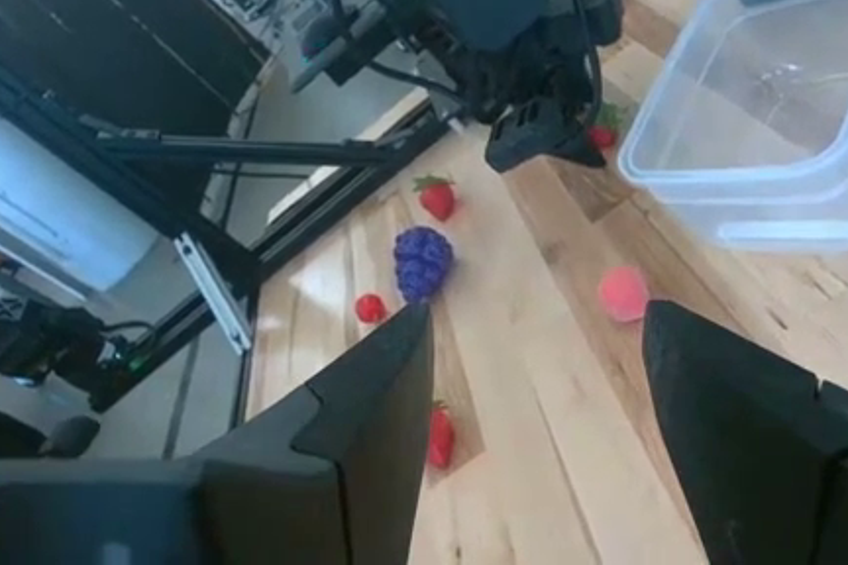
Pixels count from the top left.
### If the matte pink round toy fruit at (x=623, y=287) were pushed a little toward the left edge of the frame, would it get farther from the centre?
No

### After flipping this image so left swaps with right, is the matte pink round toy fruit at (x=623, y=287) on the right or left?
Left

